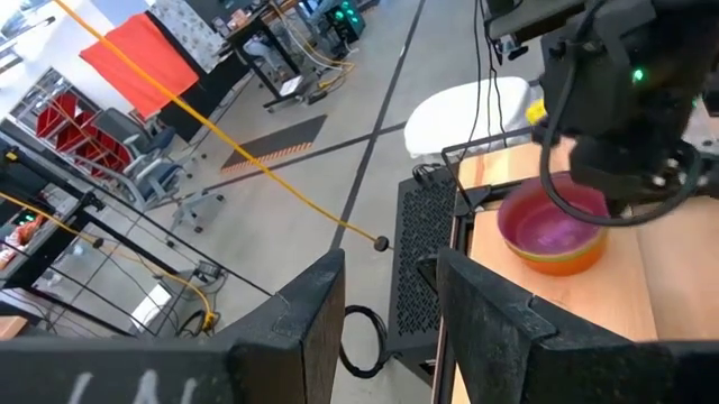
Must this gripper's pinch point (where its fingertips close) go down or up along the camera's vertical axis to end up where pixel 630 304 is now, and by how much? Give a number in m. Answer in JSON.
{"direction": "down", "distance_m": 0.083}

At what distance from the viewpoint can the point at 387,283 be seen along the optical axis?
1.747m

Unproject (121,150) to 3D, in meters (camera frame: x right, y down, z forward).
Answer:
(-3.062, -0.697, 4.587)

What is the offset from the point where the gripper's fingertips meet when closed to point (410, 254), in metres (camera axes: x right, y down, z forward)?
(0.124, 0.116, 0.907)

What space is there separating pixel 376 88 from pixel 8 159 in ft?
8.304

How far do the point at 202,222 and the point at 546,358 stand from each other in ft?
12.005

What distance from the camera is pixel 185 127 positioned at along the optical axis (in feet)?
17.042

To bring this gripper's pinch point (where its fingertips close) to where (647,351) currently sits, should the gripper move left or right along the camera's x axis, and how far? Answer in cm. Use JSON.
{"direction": "right", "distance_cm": 2.0}

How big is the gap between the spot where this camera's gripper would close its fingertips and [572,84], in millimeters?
225

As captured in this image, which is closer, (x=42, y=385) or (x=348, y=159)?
(x=42, y=385)

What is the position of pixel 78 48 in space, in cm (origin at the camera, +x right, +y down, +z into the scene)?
(-354.6, -195.8, 448.2)

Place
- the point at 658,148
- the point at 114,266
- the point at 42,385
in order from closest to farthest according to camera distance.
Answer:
the point at 42,385 < the point at 658,148 < the point at 114,266

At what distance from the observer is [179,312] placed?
248.6 cm

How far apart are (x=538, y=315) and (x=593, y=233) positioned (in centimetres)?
44.3

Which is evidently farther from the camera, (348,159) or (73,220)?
(348,159)

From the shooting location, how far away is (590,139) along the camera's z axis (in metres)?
0.289

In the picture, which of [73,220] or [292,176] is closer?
[73,220]

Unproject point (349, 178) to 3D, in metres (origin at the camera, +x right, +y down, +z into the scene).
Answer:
(-0.086, -0.185, 2.528)

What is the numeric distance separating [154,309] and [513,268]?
2.606 meters

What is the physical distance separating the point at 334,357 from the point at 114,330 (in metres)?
2.828

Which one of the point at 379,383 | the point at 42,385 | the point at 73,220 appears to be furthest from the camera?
the point at 73,220

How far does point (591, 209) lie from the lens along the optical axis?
43.7cm

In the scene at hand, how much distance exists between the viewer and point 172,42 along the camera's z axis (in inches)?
194.41

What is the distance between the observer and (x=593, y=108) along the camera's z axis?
25.5 cm

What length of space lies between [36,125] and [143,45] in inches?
62.15

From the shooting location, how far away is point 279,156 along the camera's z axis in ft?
11.225

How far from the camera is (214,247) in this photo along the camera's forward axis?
2942mm
